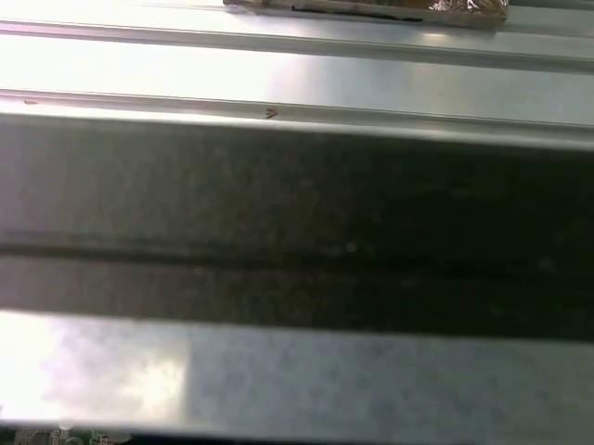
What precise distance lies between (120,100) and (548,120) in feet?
0.789

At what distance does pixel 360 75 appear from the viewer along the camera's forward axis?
0.207 m

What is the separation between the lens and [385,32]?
20.9 centimetres

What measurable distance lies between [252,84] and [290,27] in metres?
0.040

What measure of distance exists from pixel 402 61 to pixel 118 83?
6.28 inches

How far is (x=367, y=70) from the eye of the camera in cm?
20.8

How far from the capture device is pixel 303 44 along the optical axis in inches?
8.19

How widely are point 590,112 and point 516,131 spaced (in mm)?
45

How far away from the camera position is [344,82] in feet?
0.678

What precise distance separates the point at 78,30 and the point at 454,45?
21.4 cm

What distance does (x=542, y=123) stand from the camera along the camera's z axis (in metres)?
0.207

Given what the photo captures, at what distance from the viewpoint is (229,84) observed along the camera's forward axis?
8.04 inches

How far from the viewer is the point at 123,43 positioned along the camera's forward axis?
8.09 inches

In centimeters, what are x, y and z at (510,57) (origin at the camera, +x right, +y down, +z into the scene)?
(12.5, -9.8, 21.1)

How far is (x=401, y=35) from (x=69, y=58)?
0.187m

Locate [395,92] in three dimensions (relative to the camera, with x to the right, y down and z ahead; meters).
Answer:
(0.057, -0.076, 0.207)

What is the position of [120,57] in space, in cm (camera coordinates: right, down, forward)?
(-9.7, -9.5, 20.3)

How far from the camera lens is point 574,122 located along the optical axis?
0.206 meters
